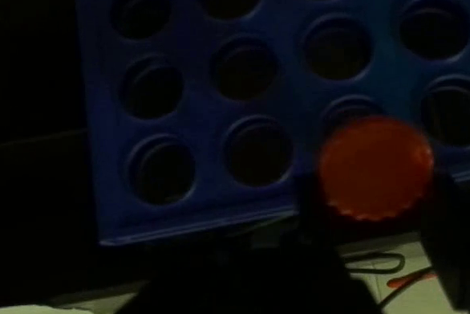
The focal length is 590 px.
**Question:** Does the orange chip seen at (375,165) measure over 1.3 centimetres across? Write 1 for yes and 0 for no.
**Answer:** 1

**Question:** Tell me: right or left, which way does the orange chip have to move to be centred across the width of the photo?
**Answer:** left

